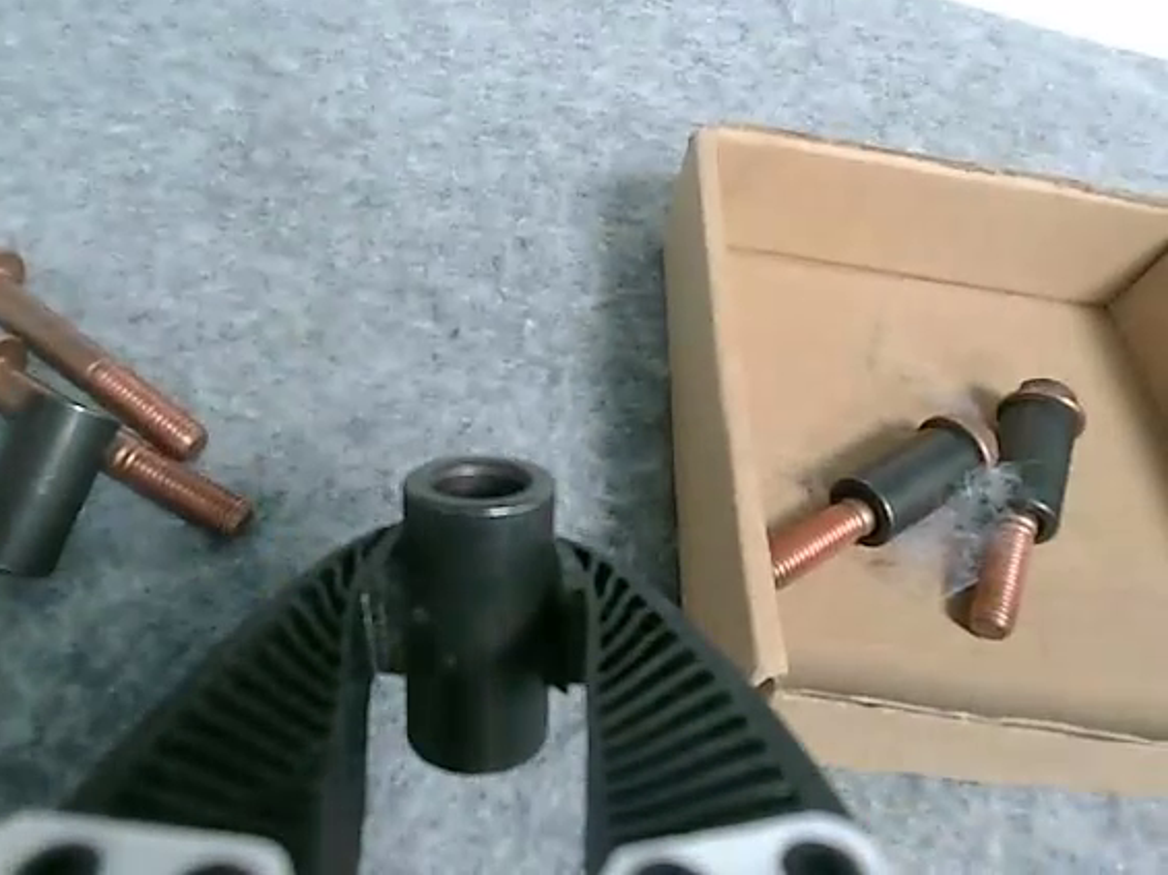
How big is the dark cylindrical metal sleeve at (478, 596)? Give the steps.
Actual size: about 3.9 cm
Edges: (468, 458), (492, 771)
Size in the image = sqrt((492 - 468)^2 + (771 - 458)^2) = 314 px
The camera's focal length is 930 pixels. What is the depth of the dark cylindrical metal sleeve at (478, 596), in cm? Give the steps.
Depth = focal length * actual size / size in the image = 930 * 3.9 / 314 = 11.6 cm
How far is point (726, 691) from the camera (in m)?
0.093
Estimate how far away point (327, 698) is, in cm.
9.3
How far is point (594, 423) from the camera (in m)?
0.231
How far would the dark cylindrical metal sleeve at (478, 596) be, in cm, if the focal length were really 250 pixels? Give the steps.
Depth = focal length * actual size / size in the image = 250 * 3.9 / 314 = 3.1 cm
